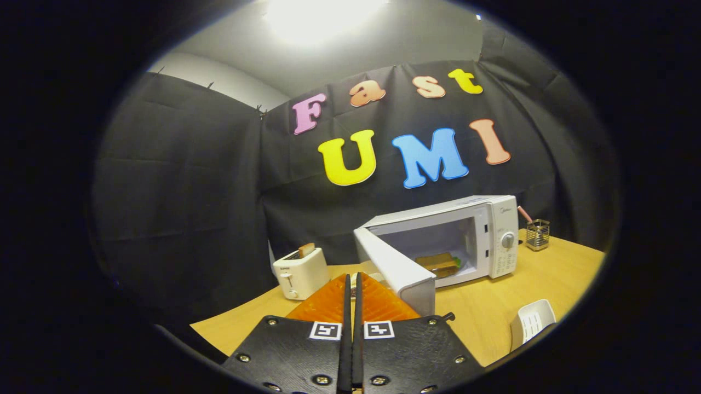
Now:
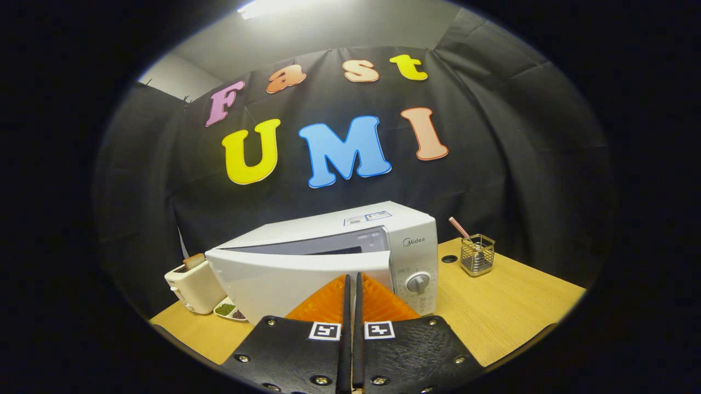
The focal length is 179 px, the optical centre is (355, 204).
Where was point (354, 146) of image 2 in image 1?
[438, 154]
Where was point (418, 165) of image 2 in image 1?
[488, 168]
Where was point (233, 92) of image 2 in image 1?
[316, 103]
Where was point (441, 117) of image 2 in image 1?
[500, 127]
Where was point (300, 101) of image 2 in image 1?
[385, 114]
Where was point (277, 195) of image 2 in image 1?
[377, 194]
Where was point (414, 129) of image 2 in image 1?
[481, 138]
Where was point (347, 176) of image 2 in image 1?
[435, 178]
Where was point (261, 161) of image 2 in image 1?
[361, 166]
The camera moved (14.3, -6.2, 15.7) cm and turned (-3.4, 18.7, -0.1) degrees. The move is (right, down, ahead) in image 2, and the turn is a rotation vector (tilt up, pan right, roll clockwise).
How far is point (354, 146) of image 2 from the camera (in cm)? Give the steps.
In image 1: (438, 154)
Lens distortion: too large to triangulate
Depth ~ 66.9 cm
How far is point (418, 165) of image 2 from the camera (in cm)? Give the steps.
In image 1: (488, 168)
Lens distortion: too large to triangulate
Depth ~ 67.3 cm
